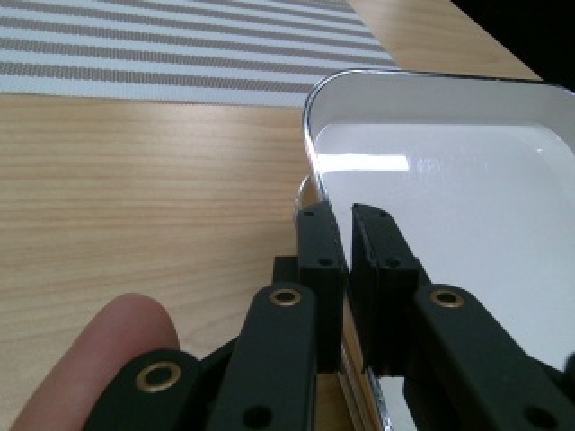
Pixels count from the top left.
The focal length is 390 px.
Which has the larger depth value, the spot at (523,139) or the spot at (47,196)? Answer: the spot at (523,139)
From the camera's point of view, which is nearer: the spot at (265,178) or the spot at (495,383)? Answer: the spot at (495,383)
the depth at the spot at (543,155)? Roughly is fine. Answer: roughly 19 cm
